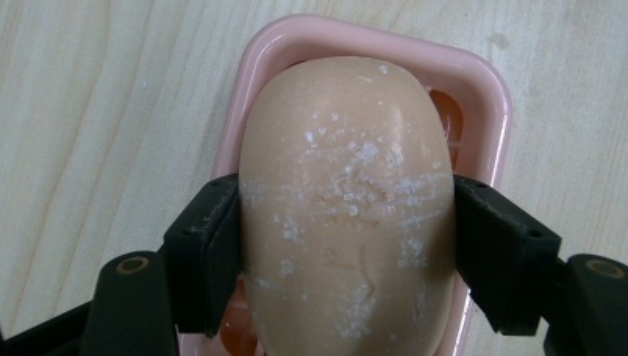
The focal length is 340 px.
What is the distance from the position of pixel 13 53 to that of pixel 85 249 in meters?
0.083

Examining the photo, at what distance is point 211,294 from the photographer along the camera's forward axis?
0.068 metres

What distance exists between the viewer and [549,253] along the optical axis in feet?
0.213

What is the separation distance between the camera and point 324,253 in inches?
2.88

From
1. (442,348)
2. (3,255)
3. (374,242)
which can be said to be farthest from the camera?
(3,255)

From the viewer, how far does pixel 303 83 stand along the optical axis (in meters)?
0.079

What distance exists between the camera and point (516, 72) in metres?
0.136

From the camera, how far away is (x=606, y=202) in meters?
0.135

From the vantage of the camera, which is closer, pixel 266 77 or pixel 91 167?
pixel 266 77

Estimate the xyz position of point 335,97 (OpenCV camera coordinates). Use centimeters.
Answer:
(0.5, -1.8, 7.6)

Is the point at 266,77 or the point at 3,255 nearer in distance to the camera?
the point at 266,77

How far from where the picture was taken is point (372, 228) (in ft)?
0.239

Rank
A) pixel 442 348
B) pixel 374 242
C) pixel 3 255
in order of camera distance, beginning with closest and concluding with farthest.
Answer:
pixel 374 242 → pixel 442 348 → pixel 3 255

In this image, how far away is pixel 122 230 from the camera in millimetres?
132

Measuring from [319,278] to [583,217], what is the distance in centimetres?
12.3

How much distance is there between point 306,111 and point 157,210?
3.42 inches

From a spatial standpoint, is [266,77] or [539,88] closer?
[266,77]

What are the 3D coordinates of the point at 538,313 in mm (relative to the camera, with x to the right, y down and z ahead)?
(46, 28, 69)

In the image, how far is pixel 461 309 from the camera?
0.323 ft

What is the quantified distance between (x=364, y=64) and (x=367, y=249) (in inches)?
1.73

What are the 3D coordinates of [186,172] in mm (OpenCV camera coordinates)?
(-50, -2, 133)

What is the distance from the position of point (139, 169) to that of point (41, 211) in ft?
0.138

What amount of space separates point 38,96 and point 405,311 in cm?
15.5
